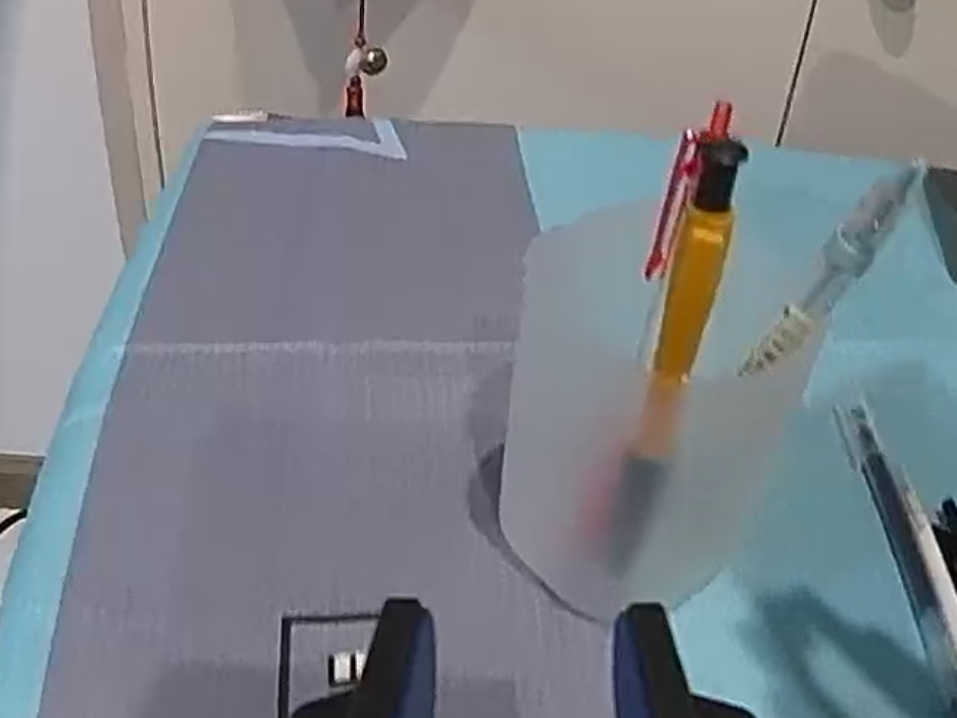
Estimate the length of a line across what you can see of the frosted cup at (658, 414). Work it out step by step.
Real size ≈ 7.1 cm
Opposite edges: (509, 397), (786, 429)
Apparent size = √((786 − 509)² + (429 − 397)²) = 279 px
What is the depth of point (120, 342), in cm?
31.1
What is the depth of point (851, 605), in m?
0.265
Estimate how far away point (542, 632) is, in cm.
24.7
